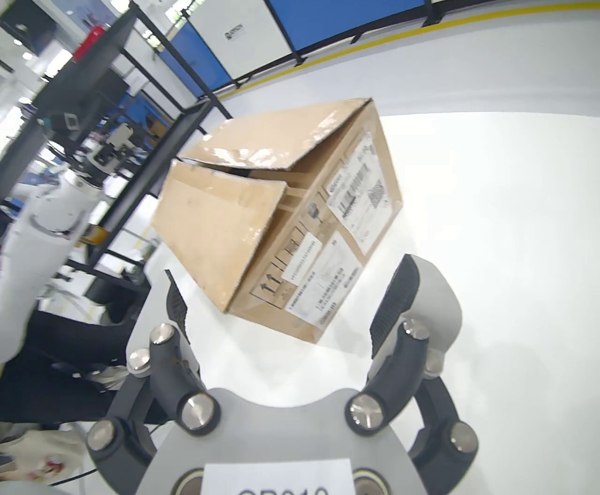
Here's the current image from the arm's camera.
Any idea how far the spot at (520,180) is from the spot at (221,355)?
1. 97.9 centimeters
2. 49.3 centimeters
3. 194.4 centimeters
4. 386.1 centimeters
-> 2. 49.3 centimeters
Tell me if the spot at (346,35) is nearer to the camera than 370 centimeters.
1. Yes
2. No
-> 1. Yes
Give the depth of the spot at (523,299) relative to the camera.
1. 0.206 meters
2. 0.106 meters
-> 1. 0.206 meters
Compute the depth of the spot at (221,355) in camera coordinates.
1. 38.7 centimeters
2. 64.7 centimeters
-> 1. 38.7 centimeters
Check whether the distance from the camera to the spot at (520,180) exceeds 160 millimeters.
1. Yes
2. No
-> 1. Yes
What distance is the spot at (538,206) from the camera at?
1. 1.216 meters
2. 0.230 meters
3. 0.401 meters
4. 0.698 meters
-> 2. 0.230 meters
